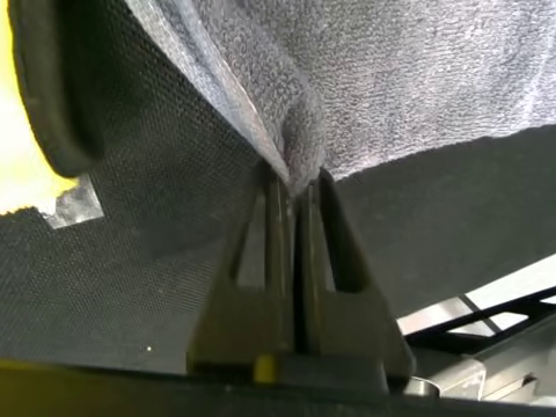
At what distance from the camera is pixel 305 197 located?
0.099 metres

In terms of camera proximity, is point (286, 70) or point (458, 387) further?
point (458, 387)

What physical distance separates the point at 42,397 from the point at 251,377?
0.109 ft

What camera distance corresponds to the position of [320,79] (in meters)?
0.121

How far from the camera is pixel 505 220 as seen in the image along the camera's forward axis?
0.245 metres

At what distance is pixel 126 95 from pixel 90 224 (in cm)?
4.5

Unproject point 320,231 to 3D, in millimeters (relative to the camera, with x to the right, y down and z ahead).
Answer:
(10, 5, 93)

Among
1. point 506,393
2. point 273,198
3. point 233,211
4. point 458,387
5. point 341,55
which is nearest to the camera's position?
point 273,198

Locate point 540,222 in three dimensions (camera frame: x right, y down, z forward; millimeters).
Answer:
(177, 10, 268)

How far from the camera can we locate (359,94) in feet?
0.428

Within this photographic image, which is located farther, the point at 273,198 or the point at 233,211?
the point at 233,211

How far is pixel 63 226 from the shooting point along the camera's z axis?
115 millimetres

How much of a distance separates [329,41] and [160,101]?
0.055 meters

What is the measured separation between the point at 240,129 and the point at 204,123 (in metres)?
0.015

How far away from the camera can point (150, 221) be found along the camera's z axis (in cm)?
12.9

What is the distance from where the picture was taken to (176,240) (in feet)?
0.456

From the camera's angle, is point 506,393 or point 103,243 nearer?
point 103,243

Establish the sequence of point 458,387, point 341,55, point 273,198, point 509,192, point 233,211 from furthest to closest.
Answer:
point 458,387, point 509,192, point 233,211, point 341,55, point 273,198

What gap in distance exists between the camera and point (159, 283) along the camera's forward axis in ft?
0.482

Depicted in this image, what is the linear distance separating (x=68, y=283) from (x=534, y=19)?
0.195 meters

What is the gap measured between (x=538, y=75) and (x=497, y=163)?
0.181 feet

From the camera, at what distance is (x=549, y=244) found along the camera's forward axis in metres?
0.298

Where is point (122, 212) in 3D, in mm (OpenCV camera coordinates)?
(-53, 1, 123)
